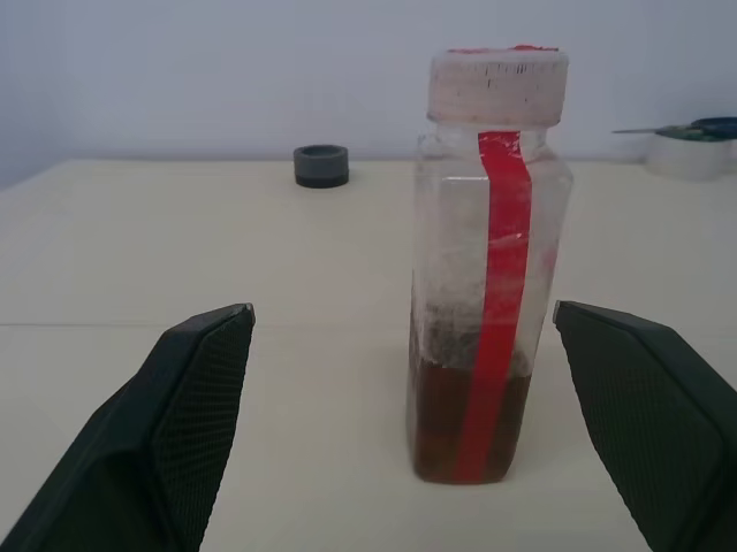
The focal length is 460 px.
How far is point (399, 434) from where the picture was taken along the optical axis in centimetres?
20.7

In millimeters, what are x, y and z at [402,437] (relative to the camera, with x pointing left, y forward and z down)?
(-15, 205, 71)

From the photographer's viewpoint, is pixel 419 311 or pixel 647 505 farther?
pixel 419 311

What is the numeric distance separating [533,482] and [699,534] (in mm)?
133

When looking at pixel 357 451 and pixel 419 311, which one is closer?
pixel 419 311

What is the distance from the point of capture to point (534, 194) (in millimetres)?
127

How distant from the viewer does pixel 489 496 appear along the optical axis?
0.18m

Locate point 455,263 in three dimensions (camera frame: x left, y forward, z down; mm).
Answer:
(-27, 140, -5)

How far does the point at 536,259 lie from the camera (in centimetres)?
13.7

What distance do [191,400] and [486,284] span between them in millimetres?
98

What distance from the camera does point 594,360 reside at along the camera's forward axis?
3.41 inches

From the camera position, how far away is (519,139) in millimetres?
130

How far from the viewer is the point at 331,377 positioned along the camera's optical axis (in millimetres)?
239

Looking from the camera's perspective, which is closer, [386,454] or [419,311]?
[419,311]

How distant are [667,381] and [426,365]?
9.8 cm

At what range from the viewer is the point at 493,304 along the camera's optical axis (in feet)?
0.47

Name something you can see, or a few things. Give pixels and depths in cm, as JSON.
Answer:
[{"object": "amber drink", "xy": [470, 419], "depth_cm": 16.6}]

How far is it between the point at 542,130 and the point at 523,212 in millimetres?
26
